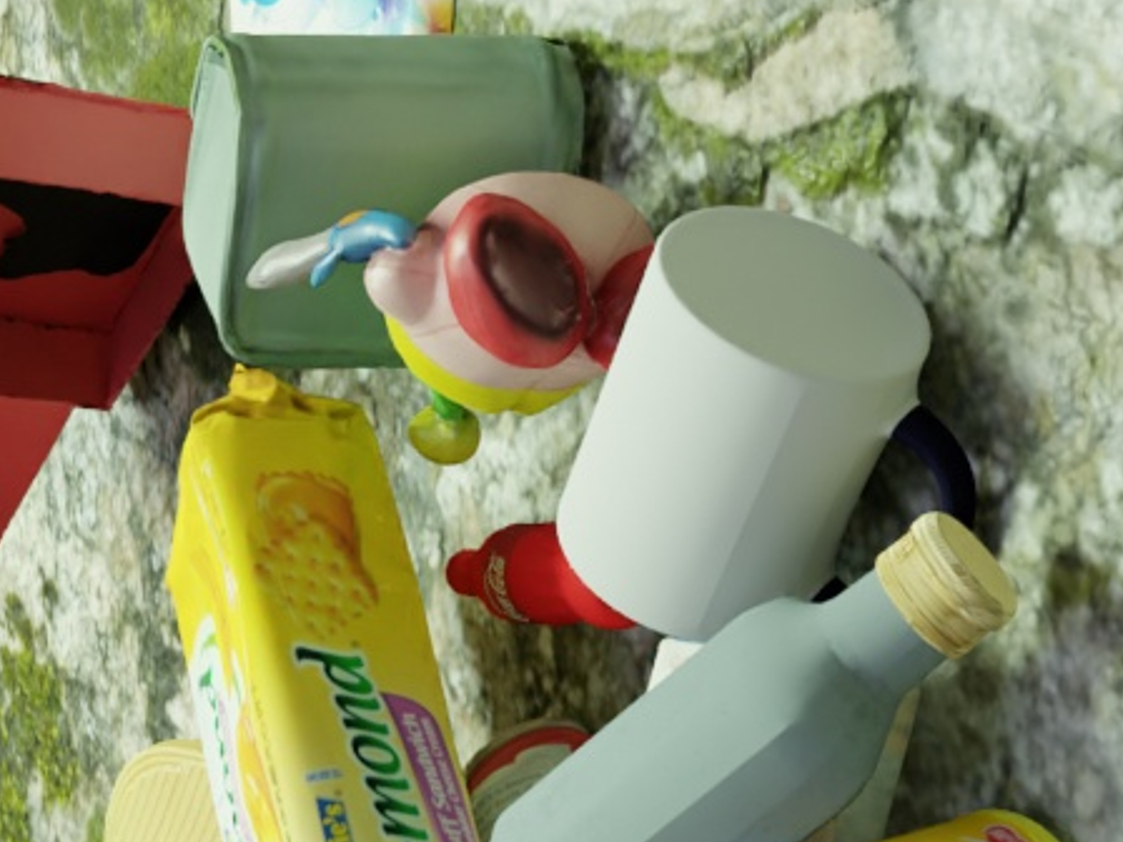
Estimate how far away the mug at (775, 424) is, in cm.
64.3
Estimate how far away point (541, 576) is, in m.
0.778
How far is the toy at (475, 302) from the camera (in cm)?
72.1
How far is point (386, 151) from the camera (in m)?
0.741
